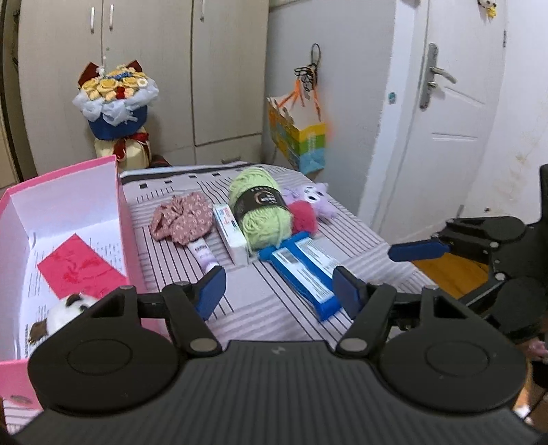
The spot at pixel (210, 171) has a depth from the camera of 57 cm.
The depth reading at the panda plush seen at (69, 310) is 15 cm.
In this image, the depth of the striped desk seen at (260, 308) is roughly 27 cm.
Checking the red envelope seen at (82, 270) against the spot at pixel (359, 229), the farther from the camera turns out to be the spot at pixel (359, 229).
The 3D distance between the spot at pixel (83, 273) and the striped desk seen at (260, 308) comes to 24 cm.
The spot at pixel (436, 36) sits 54 cm from the camera.
